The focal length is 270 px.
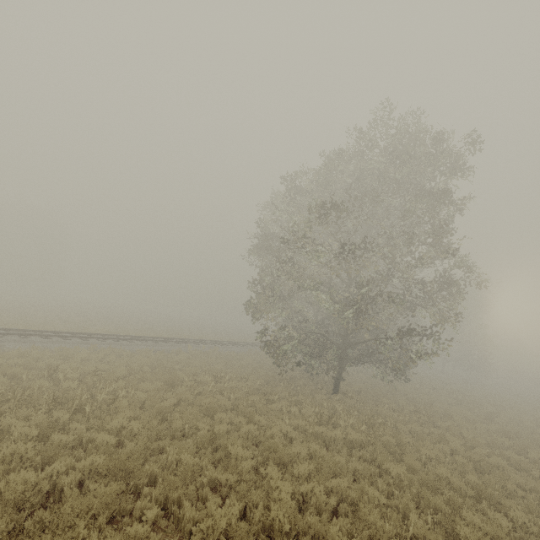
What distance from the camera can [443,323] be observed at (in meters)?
15.6

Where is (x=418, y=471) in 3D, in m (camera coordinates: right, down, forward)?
(5.14, 6.98, 9.37)

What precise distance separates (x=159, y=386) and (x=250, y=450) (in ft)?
18.2

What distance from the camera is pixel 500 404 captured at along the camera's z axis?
23.6 m

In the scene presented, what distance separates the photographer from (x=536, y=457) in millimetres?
12289

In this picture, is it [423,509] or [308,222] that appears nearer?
[423,509]

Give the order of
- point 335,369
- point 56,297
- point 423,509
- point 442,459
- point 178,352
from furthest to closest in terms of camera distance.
point 56,297, point 178,352, point 335,369, point 442,459, point 423,509

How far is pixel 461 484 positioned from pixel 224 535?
7290 mm

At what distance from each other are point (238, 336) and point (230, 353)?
20.9 m

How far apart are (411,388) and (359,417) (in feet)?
51.2

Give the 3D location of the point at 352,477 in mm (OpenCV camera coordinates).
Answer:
(2614, 6608, 8578)

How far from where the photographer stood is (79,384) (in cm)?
1169

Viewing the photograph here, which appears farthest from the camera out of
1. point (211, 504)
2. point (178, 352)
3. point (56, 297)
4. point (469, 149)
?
point (56, 297)

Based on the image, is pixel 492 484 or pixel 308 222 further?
pixel 308 222

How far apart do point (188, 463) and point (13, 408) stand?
5.89 metres

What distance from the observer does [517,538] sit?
270 inches

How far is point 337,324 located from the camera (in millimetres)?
20109

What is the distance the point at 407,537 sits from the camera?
6062mm

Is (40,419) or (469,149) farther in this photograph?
(469,149)

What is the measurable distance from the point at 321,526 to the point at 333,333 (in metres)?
15.2
